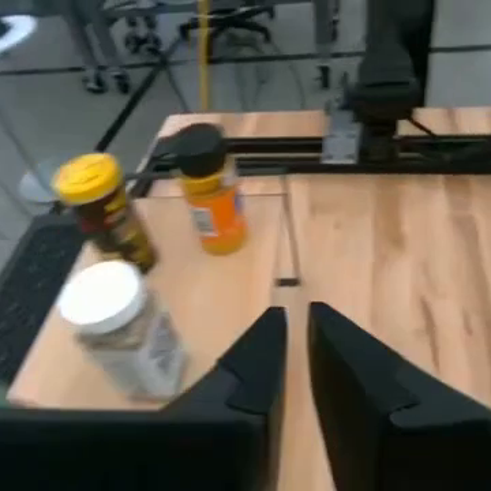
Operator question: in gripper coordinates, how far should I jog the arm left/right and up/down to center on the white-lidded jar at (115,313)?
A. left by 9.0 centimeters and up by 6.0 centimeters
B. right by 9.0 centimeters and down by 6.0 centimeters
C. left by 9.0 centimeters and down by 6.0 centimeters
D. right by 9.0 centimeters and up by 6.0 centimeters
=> C
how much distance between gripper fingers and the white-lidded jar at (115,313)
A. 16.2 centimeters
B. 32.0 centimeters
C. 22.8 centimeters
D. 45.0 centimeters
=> A
